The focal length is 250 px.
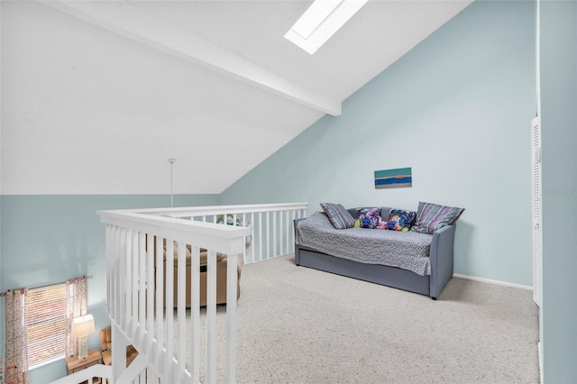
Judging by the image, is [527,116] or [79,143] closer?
[527,116]

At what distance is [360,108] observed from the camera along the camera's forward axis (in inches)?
150

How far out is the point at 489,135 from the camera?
9.02ft

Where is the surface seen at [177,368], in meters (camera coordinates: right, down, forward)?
(-0.54, 0.85, 1.21)

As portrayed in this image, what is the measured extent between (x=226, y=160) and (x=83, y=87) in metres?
2.40

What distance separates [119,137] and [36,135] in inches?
31.8

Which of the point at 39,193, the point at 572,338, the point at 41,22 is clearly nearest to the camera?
the point at 572,338

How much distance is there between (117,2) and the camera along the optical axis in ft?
6.27

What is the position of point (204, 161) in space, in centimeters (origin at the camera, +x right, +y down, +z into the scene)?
(-153, -55, 454)

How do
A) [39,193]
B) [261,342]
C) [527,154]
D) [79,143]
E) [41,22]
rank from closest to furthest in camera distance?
[261,342] → [41,22] → [527,154] → [79,143] → [39,193]

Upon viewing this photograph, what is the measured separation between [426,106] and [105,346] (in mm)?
6741

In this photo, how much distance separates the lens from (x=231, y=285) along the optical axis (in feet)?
3.01

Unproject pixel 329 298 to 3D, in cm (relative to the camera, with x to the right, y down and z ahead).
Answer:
(37, 97, 229)

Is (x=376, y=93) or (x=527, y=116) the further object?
(x=376, y=93)

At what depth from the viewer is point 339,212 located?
3408 millimetres

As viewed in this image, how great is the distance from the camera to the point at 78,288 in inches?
177

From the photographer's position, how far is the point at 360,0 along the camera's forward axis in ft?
8.32

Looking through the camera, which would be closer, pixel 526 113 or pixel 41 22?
pixel 41 22

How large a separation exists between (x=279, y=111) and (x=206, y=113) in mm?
1091

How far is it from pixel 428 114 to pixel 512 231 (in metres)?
1.59

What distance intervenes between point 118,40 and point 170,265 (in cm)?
226

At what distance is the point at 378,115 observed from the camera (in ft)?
11.9

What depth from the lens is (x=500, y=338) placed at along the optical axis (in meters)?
1.62
